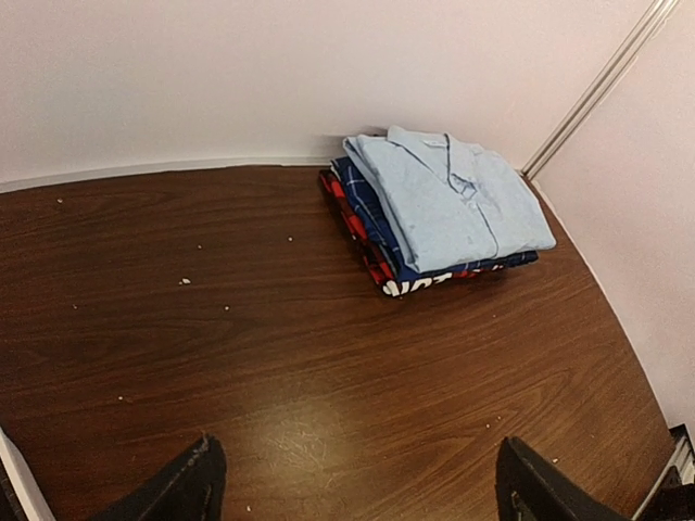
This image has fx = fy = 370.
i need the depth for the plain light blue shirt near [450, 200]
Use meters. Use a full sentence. The range from the camera to the plain light blue shirt near [450, 200] is 0.439 meters.
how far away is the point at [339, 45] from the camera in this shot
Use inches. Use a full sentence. The point at [339, 45] is at a depth of 16.1 inches.
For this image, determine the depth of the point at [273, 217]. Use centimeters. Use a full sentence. Looking through the camera, the point at [273, 217] is about 45.3 centimeters away.
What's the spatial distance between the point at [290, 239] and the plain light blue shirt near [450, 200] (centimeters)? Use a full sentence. The plain light blue shirt near [450, 200] lies at a distance from the point at [290, 239] of about 20.3 centimeters.
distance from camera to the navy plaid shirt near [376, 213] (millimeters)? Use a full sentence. The range from the camera to the navy plaid shirt near [376, 213] is 435 millimeters.
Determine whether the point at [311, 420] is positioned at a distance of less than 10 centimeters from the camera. no
